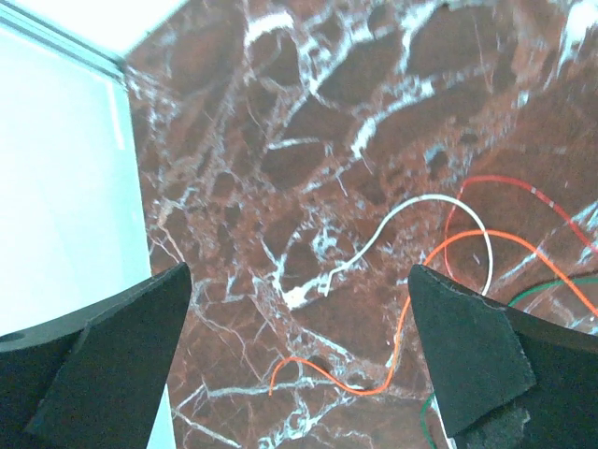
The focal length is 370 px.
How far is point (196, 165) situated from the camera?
1.391 ft

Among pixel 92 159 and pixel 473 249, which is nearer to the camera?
pixel 473 249

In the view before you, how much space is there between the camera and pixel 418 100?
0.983 ft

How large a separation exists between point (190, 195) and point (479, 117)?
1.004 feet

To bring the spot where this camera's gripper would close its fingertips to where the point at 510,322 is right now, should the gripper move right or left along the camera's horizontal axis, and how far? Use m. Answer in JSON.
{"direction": "right", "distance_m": 0.056}

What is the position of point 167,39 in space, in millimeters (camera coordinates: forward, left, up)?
(482, 176, 247)

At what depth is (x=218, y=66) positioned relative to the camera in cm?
42.6

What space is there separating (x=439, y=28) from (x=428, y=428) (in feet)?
1.026

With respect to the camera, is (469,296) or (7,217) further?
(7,217)

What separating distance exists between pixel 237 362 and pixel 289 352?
0.062m

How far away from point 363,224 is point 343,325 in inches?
3.46

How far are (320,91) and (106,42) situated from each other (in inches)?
15.11

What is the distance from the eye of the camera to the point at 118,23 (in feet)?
1.677

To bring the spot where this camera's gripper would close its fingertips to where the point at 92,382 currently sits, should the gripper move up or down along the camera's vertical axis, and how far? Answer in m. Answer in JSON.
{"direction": "down", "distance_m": 0.017}

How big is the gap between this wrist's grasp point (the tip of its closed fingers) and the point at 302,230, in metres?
0.192

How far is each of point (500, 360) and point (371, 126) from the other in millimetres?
264

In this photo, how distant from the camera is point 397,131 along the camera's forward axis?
1.001 feet

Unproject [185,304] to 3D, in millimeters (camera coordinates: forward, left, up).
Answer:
(142, 45, -31)

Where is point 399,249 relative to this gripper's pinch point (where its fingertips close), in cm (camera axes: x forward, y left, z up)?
(14.3, -8.6, -0.1)

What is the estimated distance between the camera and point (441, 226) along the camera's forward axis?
27.8cm

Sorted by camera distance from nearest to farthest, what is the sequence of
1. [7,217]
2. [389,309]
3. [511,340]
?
[511,340]
[389,309]
[7,217]

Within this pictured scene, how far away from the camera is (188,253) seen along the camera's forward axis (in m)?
0.414

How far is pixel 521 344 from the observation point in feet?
0.243

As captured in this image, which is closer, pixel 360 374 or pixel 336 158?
pixel 360 374

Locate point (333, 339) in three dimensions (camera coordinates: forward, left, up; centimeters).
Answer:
(31.2, -2.8, -9.7)

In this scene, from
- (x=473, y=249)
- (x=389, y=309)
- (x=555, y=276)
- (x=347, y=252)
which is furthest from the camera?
(x=347, y=252)

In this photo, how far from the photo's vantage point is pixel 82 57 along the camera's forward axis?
523 millimetres
